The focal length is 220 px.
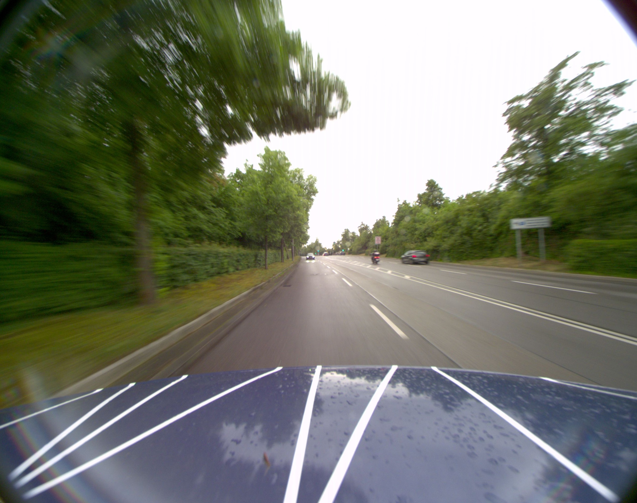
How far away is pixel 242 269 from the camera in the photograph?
39.5 feet

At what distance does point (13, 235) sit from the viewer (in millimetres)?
5933

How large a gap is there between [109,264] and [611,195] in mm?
18714

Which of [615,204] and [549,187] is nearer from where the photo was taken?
[615,204]

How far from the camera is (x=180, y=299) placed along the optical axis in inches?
235

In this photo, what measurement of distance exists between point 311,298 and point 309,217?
18795mm

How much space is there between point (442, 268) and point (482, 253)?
3.95 m

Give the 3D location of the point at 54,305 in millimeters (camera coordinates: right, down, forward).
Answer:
(-3984, 771, 3362)

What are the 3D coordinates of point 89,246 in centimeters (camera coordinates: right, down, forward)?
(-793, -27, 769)

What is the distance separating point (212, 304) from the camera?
19.4 ft

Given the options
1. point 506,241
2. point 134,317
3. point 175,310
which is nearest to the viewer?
point 134,317

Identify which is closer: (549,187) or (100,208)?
(100,208)

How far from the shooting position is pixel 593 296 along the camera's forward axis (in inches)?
280

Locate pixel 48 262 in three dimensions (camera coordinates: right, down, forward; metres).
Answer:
(-3.97, 0.13, 3.27)

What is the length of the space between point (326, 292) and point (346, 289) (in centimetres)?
106

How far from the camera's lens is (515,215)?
1601 cm

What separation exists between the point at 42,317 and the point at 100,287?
2.75 feet

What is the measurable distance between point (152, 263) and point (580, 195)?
17.8 metres

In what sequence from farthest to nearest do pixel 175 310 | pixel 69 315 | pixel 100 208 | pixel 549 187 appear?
pixel 549 187
pixel 100 208
pixel 175 310
pixel 69 315

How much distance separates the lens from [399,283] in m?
10.9

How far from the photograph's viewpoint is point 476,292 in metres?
8.23

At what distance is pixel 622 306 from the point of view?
5.88m

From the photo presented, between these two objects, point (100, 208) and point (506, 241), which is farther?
point (506, 241)
